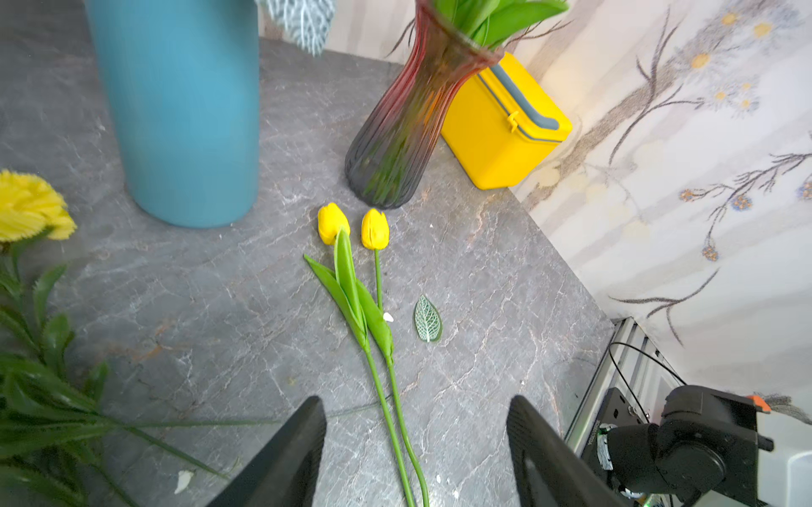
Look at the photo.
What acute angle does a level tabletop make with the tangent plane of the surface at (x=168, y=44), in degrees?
88 deg

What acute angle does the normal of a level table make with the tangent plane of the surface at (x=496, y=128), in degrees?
4 deg

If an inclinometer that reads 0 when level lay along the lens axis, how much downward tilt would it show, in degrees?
46 deg

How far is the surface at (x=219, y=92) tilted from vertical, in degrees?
7 deg

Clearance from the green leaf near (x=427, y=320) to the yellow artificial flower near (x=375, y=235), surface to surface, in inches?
2.8 inches

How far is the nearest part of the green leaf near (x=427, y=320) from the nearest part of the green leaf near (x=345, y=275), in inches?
2.8 inches

